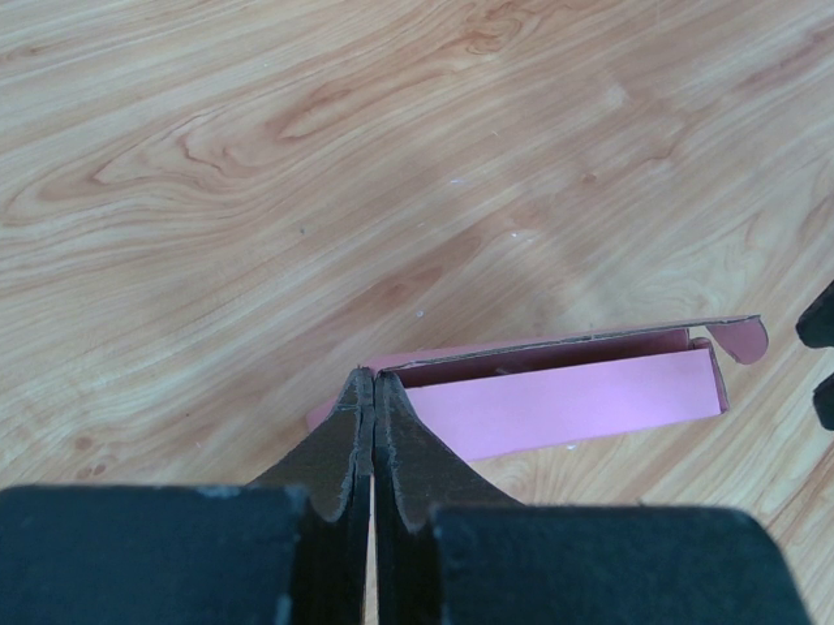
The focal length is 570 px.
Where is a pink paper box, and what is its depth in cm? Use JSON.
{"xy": [512, 396], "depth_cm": 15.9}
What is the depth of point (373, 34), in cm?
29.9
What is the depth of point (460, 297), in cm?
26.5
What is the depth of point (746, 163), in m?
0.348
